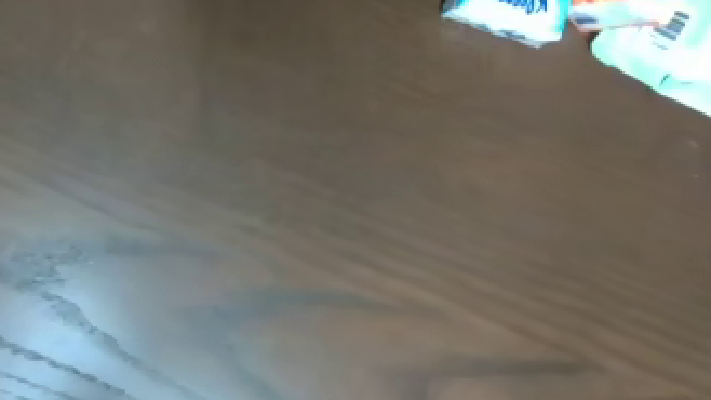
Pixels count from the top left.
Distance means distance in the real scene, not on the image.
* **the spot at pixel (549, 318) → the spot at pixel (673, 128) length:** 11.9 cm.
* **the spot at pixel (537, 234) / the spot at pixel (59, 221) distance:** 24.4 cm.
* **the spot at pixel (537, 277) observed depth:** 38.9 cm.
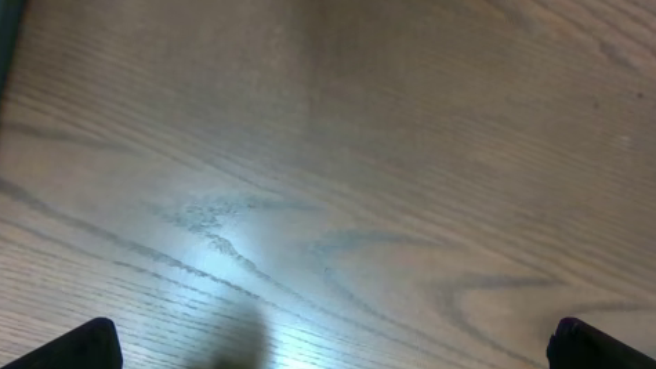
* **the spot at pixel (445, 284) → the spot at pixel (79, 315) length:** 28.9 cm.
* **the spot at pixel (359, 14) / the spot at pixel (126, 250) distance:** 25.1 cm.
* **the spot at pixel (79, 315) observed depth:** 34.1 cm.
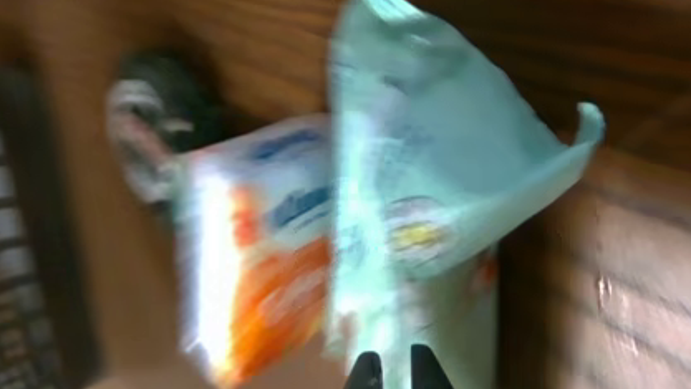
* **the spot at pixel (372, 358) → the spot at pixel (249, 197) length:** 6.3 cm.
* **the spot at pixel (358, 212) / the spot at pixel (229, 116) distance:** 13.3 cm.
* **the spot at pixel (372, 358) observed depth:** 8.7 cm.
